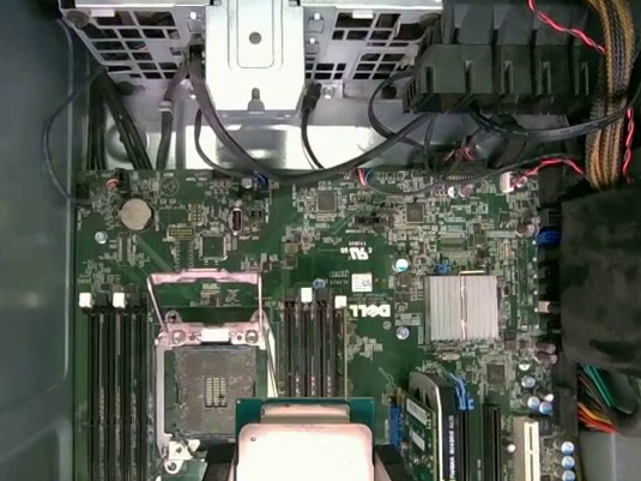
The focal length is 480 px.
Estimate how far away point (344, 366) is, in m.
0.30
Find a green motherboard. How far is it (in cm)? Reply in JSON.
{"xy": [363, 268], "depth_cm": 31.0}
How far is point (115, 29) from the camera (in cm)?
25.5
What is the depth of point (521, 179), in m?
0.31
